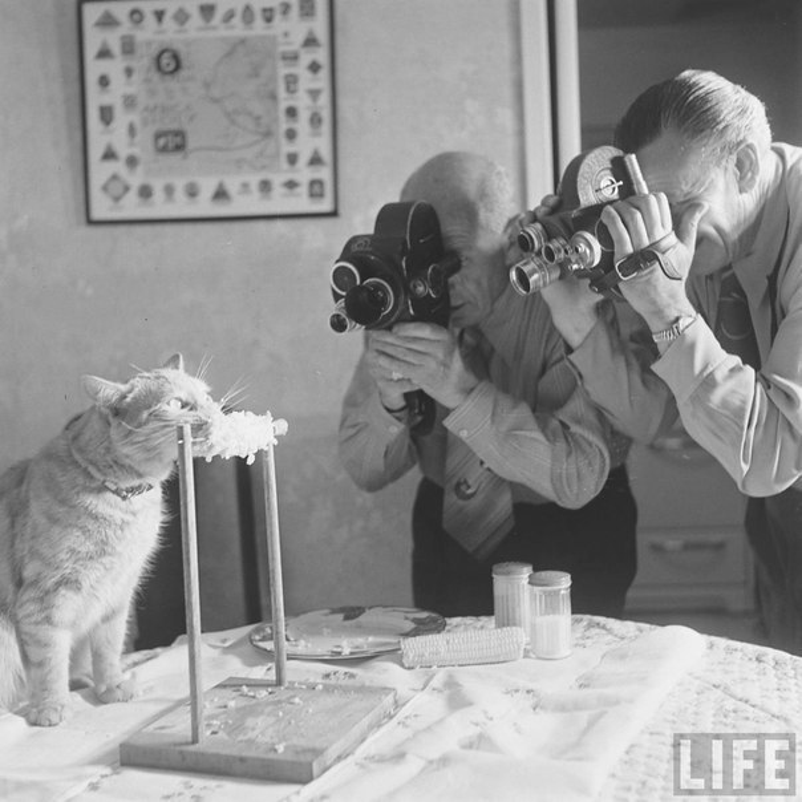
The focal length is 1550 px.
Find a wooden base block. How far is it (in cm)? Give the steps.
Pixel: (263, 730)
Edge pixels: (120, 752), (391, 712)
Size in pixels = sqrt((391 - 120)^2 + (752 - 712)^2) = 274 px
True size: about 30.5 cm
Depth = focal length * true size / size in pixels = 1550 * 30.5 / 274 = 172.5 cm
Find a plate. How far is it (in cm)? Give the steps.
Pixel: (348, 631)
Edge pixels: (251, 641), (445, 622)
Size in pixels = sqrt((445 - 251)^2 + (641 - 622)^2) = 195 px
True size: about 26.4 cm
Depth = focal length * true size / size in pixels = 1550 * 26.4 / 195 = 209.8 cm
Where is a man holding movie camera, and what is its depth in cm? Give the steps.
Pixel: (483, 420)
Edge pixels: (412, 177), (579, 611)
Size in pixels = sqrt((579 - 412)^2 + (611 - 177)^2) = 465 px
True size: about 71.6 cm
Depth = focal length * true size / size in pixels = 1550 * 71.6 / 465 = 238.7 cm
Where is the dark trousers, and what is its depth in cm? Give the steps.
Pixel: (537, 546)
Edge pixels: (414, 564), (632, 541)
Size in pixels = sqrt((632 - 414)^2 + (564 - 541)^2) = 219 px
True size: about 36.0 cm
Depth = focal length * true size / size in pixels = 1550 * 36.0 / 219 = 254.8 cm
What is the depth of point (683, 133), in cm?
208.7
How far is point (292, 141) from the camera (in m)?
2.729
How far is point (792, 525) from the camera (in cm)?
240.3
